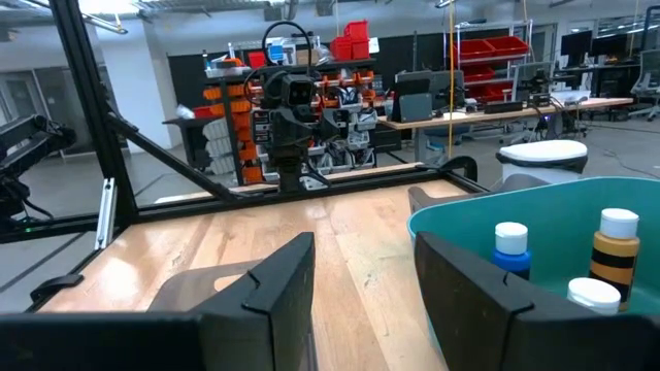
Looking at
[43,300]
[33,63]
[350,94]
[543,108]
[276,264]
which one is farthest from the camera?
[33,63]

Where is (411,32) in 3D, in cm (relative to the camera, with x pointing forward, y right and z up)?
(481.7, 116.9, 226.6)

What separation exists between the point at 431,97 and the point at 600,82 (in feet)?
11.17

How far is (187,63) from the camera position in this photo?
4427 mm

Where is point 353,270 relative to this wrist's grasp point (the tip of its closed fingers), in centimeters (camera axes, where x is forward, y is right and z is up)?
(35.0, 1.9, -9.6)

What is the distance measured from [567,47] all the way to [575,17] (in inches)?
25.19

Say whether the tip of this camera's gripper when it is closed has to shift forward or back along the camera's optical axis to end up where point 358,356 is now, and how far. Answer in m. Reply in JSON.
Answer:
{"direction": "forward", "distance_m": 0.205}

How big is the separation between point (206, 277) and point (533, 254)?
34.7 cm

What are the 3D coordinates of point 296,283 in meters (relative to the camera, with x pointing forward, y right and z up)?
(0.076, -0.008, -0.022)

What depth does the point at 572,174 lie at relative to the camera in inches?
73.51

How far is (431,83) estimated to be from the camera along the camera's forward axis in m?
2.38

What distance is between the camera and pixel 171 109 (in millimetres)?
4705

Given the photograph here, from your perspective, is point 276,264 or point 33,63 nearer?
point 276,264

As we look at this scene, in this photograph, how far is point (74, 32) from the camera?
59.7 centimetres

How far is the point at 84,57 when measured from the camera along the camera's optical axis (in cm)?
61.3

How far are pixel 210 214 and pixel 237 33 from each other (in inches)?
177.21

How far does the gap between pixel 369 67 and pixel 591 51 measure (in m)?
4.01

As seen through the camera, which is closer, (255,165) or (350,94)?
(350,94)

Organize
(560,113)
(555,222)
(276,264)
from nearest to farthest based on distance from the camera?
(276,264)
(555,222)
(560,113)

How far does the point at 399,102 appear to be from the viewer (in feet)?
7.68

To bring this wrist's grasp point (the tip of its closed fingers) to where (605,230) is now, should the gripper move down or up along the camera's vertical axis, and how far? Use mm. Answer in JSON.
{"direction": "down", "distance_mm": 23}

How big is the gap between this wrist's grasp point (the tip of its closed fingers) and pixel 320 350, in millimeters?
258

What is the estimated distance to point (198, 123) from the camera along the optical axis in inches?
148.99

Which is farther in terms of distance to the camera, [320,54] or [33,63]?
[33,63]

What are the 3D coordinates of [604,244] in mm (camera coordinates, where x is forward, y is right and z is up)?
(319, 265, -55)

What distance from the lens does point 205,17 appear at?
4456 mm
